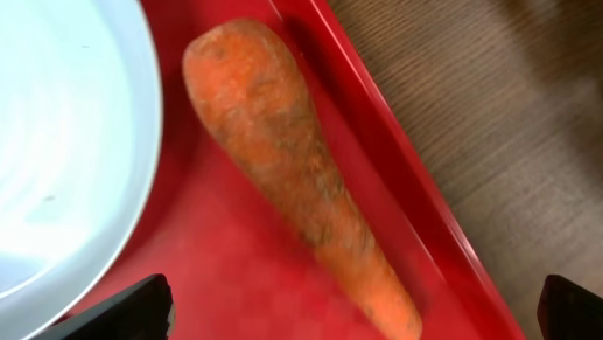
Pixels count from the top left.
(1) How far is the red tray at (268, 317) displaced sideways from the gripper fingers? (Unit: centimetres) No need to be exact. Use signs: + is left.
Solution: 4
(2) How far away along the pointing direction is the red tray from the gripper fingertips? (Unit: centimetres) No need to be exact.
Solution: 5
(3) up or down in the picture so the gripper points at the red tray
Solution: down
